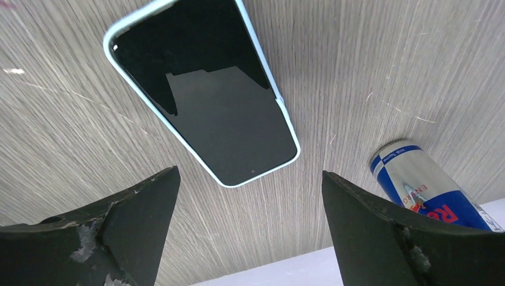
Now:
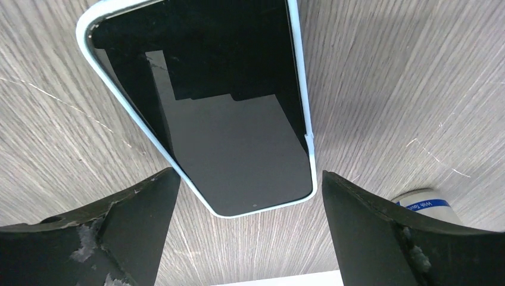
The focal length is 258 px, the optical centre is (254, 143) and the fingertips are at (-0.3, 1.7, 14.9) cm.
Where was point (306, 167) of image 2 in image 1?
[286, 129]
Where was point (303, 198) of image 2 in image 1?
[291, 159]
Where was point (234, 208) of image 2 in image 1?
[237, 177]
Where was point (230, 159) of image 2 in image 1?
[224, 129]
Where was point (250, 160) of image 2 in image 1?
[240, 128]
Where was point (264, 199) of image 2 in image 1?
[259, 164]
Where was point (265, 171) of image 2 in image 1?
[254, 137]
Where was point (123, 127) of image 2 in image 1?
[139, 117]
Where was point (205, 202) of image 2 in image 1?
[212, 173]
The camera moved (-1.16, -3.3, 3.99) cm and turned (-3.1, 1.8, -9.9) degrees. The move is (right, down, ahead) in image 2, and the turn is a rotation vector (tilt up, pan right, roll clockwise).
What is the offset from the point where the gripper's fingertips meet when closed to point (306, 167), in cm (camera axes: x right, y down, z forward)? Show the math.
Match in image 1: (286, 129)
Lens distortion: small
With the camera's turn undone = (286, 129) rotated by (3.1, -1.8, 9.9) degrees = (281, 120)
Disparity in y = 120 - 167 = -47 px
Pixels from centre = 120 - 143 = -23 px
Depth = (focal length * move down - pixels from centre * move ahead) / disparity = (258 * (-3.3) - (-23) * 3.99) / (-47) = (-851.4 - (-91.77)) / (-47) = -759.63 / (-47) = 16.2 cm
Right of the camera = (x - centre x) * depth / focal length = (306 - 254) * 16.2 / 258 = 3.3 cm
Down from the camera = (y - centre y) * depth / focal length = (167 - 143) * 16.2 / 258 = 1.5 cm
Offset = (right, down, depth) - fingertips = (3.3, 1.5, 16.2) - (-0.3, 1.7, 14.9) = (3.6, -0.2, 1.3) cm
Between the fingers? maybe
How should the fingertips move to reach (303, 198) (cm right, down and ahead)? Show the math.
Match in image 1: (291, 159)
Lens distortion: small
With the camera's turn undone = (291, 159) rotated by (3.1, -1.8, 9.9) degrees = (281, 150)
Disparity in y = 150 - 198 = -48 px
Pixels from centre = 150 - 143 = 7 px
Depth = (focal length * move down - pixels from centre * move ahead) / disparity = (258 * (-3.3) - 7 * 3.99) / (-48) = (-851.4 - 27.93) / (-48) = -879.33 / (-48) = 18.3 cm
Right of the camera = (x - centre x) * depth / focal length = (303 - 254) * 18.3 / 258 = 3.5 cm
Down from the camera = (y - centre y) * depth / focal length = (198 - 143) * 18.3 / 258 = 3.9 cm
Offset = (right, down, depth) - fingertips = (3.5, 3.9, 18.3) - (-0.3, 1.7, 14.9) = (3.8, 2.2, 3.4) cm
Between the fingers? no
